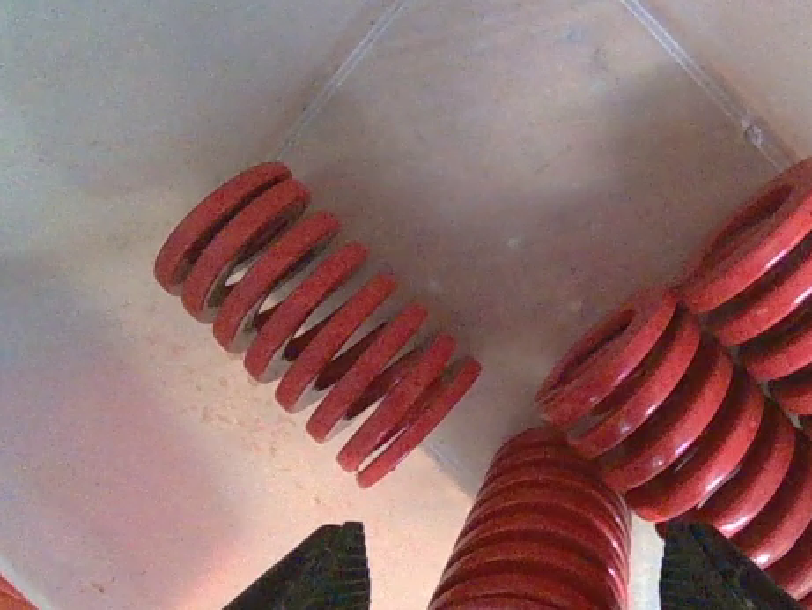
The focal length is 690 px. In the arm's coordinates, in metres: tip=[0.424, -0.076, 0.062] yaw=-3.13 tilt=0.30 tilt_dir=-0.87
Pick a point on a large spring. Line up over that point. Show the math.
Large spring: pixel (256, 267)
Where the gripper would land: (510, 553)
Error right in the image ≈ -0.044 m
Error up in the image ≈ 0.038 m
Image right, in the arm's axes = (cos(yaw), sin(yaw)) = (cos(-3.13), sin(-3.13)) = (-1.000, -0.012)
Image up, in the arm's axes = (-sin(yaw), cos(yaw)) = (0.012, -1.000)
Move = error right × image right + error up × image up = -0.044 × (-1.000, -0.012) + 0.038 × (0.012, -1.000) = (0.044, -0.037) m
Goal = tip + move = (0.424, -0.076) + (0.044, -0.037) = (0.468, -0.113) m
Distance to move = √(0.044² + (-0.037)²) = 0.057 m
Already lined up (within 0.02 m)? 0.057 ≥ 0.02, so no
